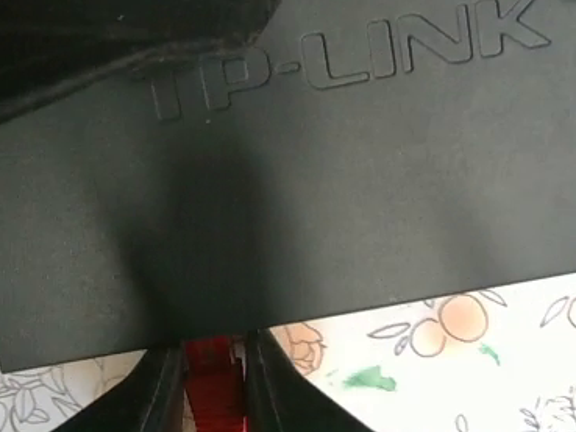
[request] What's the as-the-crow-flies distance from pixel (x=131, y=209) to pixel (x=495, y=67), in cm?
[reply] 7.3 cm
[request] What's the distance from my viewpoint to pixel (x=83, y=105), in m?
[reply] 0.107 m
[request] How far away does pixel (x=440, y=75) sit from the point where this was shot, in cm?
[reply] 12.0 cm
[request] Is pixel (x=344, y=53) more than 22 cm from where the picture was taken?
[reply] no
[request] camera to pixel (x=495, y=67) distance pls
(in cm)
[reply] 12.1 cm
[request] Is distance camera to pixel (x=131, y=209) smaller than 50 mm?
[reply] no
